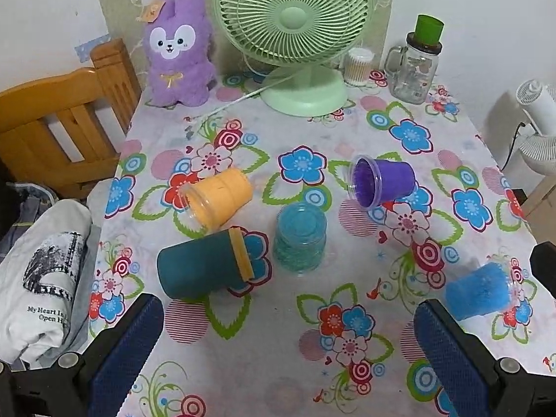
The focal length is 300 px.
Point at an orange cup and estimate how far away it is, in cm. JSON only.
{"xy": [219, 196], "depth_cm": 37.1}
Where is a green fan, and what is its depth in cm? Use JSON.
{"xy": [293, 1], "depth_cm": 31.8}
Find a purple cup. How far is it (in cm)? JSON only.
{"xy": [388, 180], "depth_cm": 38.4}
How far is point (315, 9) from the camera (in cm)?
32.7
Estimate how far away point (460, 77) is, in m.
0.68
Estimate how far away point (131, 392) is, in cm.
28.4
